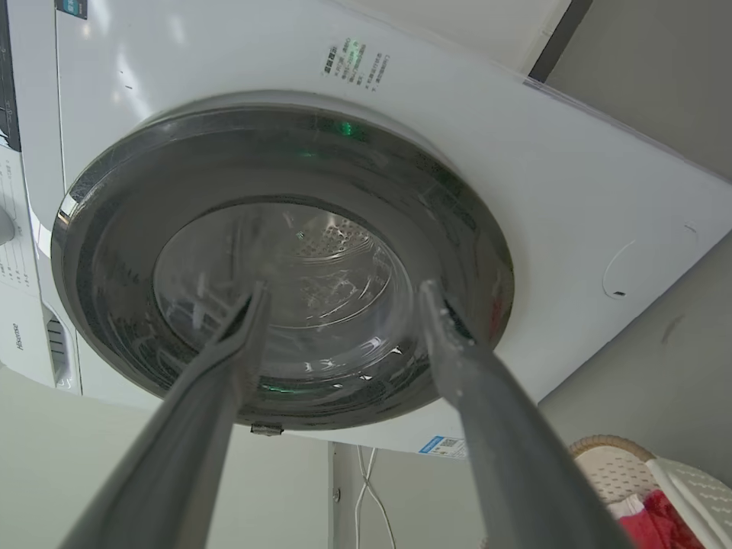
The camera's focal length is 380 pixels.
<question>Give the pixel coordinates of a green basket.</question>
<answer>No green basket in view, so I can't say.</answer>
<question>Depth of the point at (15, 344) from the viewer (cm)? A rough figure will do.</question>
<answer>around 47 cm</answer>
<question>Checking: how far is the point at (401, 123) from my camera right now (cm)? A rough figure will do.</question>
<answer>around 33 cm</answer>
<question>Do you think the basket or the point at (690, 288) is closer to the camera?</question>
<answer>the basket</answer>
